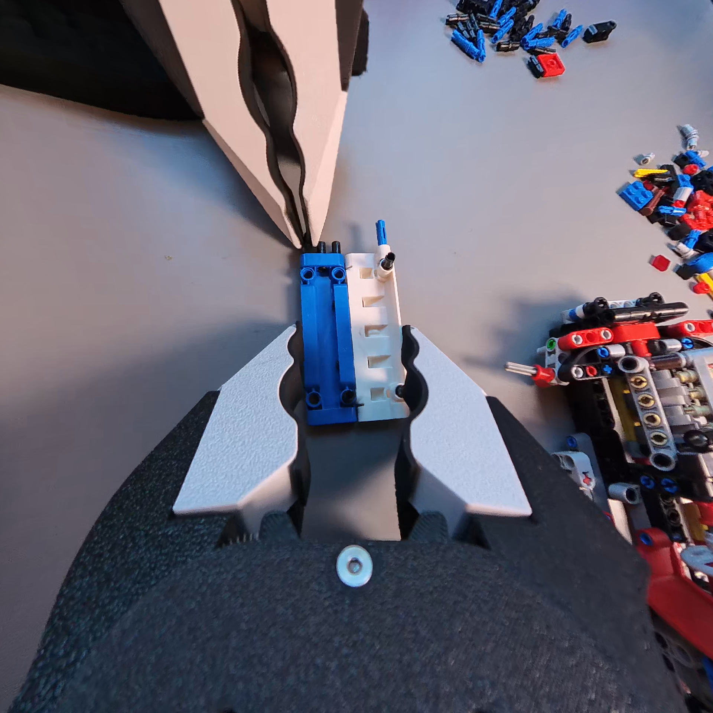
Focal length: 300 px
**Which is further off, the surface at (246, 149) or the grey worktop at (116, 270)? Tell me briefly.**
The grey worktop at (116, 270), I'd say.

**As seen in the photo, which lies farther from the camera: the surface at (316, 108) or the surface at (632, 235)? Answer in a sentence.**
The surface at (632, 235) is more distant.

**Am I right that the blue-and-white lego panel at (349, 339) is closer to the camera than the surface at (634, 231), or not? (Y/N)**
Y

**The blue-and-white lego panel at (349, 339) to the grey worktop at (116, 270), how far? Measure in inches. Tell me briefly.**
Roughly 4.9 inches in a straight line.

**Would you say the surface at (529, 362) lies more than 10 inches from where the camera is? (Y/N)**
N

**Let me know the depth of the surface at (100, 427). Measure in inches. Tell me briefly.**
Around 5.3 inches.

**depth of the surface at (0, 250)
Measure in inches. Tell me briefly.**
Looks like 5.8 inches.

